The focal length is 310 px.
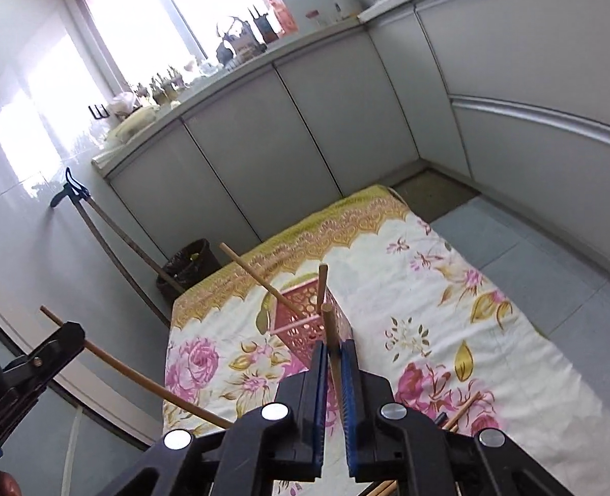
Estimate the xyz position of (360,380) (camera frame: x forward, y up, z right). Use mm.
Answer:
(90, -41, 17)

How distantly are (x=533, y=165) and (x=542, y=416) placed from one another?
2.207 feet

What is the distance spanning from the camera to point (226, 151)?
116.6 cm

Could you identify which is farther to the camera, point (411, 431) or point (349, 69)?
point (349, 69)

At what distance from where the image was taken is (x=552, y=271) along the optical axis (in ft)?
2.11

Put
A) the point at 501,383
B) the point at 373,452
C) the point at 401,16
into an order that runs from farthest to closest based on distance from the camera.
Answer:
the point at 401,16 → the point at 501,383 → the point at 373,452

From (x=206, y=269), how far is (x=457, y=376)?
940mm

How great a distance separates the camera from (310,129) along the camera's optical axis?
1191 mm

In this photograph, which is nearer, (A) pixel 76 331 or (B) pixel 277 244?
(A) pixel 76 331

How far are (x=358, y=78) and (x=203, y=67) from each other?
940 millimetres

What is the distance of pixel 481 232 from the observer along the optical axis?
90.2 cm

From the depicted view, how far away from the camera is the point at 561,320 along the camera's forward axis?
1.753 ft

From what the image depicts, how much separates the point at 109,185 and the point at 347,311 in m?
1.15

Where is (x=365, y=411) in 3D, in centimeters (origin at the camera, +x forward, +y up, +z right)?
(7.6, -4.4, 1.6)

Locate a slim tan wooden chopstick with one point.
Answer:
(331,339)

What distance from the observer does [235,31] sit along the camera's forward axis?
1406 millimetres

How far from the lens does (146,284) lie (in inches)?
41.79

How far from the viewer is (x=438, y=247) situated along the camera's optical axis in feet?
1.60
